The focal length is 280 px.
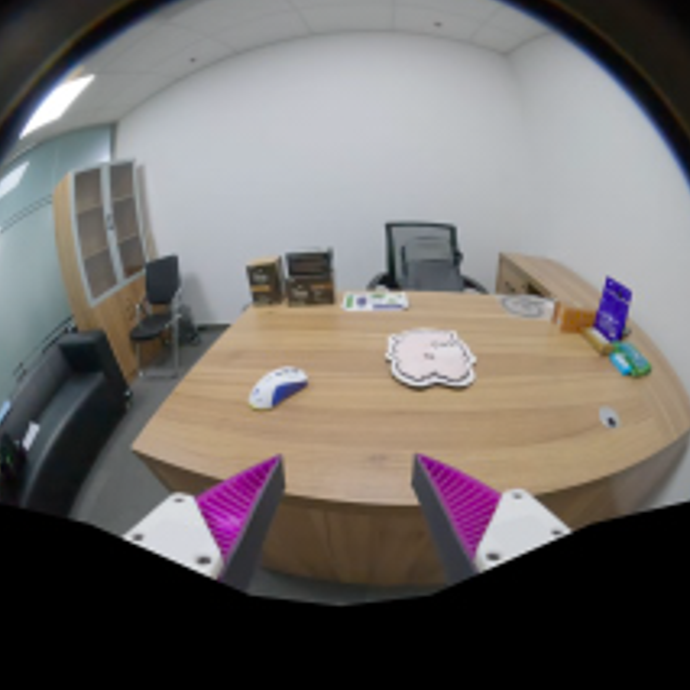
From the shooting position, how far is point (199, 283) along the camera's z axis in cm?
199.9

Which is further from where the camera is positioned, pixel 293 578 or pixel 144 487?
pixel 144 487

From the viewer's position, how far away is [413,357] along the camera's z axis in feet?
1.391

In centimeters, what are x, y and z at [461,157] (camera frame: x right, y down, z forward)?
(66.8, -107.3, 124.6)

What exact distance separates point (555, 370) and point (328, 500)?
402 mm

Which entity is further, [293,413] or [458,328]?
[458,328]

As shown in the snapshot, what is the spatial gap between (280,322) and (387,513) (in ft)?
1.470

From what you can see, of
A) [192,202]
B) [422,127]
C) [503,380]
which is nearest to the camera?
[503,380]

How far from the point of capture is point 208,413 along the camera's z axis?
36.9cm

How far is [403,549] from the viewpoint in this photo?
385 mm

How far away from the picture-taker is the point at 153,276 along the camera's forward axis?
5.655 feet

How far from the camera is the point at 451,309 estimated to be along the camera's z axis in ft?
1.913

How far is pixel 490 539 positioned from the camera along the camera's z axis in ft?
0.209

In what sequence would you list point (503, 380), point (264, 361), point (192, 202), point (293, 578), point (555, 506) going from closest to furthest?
point (555, 506), point (503, 380), point (264, 361), point (293, 578), point (192, 202)

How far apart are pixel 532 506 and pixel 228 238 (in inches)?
81.65

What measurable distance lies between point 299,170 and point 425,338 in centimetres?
150.8

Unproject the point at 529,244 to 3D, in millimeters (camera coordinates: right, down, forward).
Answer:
(1143, -624, 1394)

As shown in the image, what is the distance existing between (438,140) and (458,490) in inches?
68.08

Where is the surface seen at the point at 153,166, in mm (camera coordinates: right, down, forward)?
(-1524, -1443, 1506)

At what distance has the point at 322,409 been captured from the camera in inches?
14.26

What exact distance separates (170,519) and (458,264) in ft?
4.464

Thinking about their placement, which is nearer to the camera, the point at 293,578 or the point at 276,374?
the point at 276,374

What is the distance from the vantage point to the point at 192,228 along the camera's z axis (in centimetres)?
176.5
